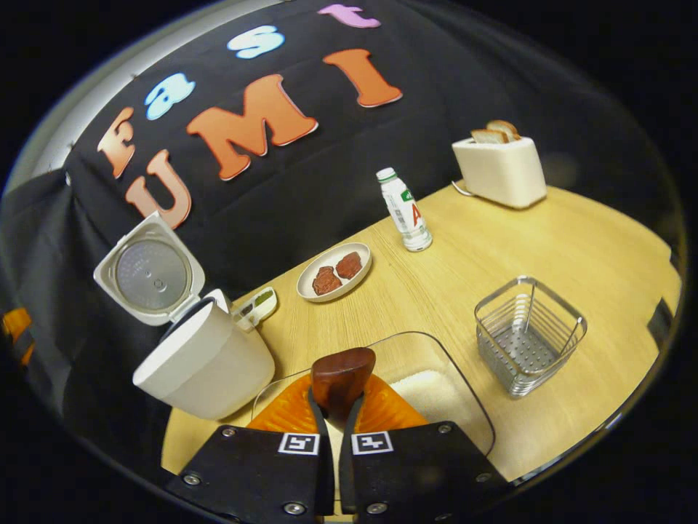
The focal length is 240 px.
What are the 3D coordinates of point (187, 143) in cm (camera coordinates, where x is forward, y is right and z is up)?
(55.3, -54.7, 47.2)

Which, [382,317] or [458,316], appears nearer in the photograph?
[458,316]

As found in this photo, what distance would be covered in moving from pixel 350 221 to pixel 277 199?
0.862 feet

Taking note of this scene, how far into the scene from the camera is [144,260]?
366mm

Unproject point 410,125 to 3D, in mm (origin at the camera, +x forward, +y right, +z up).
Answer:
(630, 212, 515)

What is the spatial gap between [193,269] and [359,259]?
40.0cm

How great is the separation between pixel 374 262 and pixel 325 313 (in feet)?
0.579

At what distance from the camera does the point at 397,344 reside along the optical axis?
31.2cm

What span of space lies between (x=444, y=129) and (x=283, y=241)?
29.39 inches

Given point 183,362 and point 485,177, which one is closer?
point 183,362

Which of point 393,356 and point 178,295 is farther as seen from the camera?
point 178,295

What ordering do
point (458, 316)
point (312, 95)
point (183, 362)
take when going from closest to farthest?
point (183, 362) → point (458, 316) → point (312, 95)

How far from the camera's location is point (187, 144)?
0.556m

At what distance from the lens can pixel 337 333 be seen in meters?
0.397

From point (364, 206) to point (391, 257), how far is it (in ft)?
1.063

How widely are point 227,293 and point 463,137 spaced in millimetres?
1188

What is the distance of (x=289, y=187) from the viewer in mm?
705

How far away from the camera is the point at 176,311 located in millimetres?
434

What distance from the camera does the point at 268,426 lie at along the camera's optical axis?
0.069 meters

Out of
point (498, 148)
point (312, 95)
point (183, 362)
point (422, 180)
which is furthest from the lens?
point (422, 180)

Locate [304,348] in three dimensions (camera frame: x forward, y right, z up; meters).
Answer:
(0.398, -0.082, -0.183)

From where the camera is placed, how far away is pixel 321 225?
2.582 feet

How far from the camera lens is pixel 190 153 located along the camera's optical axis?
57.6 cm
